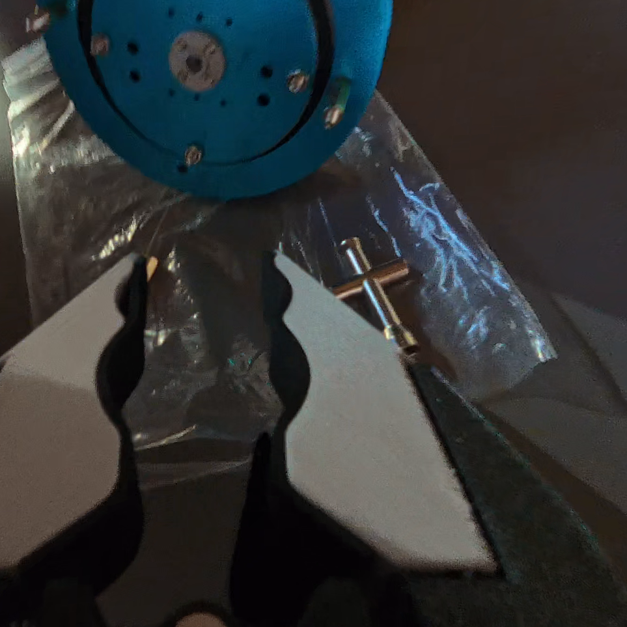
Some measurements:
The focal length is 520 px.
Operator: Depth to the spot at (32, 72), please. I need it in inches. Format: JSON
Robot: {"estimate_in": 11.7}
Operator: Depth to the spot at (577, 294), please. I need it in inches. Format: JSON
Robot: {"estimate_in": 6.9}
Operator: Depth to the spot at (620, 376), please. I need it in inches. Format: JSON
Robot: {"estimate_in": 6.4}
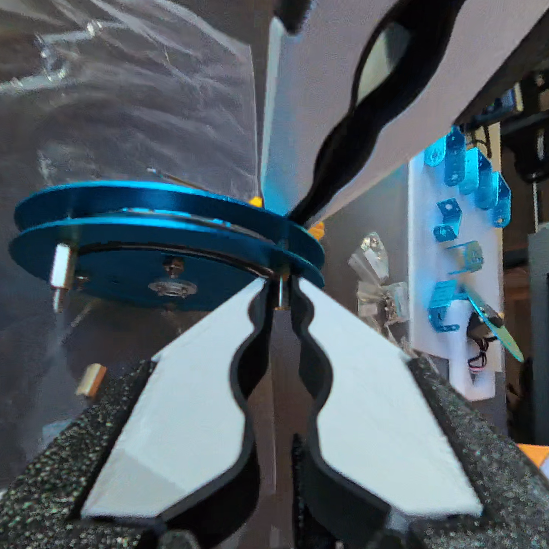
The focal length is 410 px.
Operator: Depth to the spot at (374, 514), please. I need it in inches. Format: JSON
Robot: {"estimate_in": 2.4}
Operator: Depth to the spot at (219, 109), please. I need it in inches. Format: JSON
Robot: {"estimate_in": 11.4}
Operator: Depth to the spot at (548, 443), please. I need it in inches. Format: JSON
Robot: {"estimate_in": 41.7}
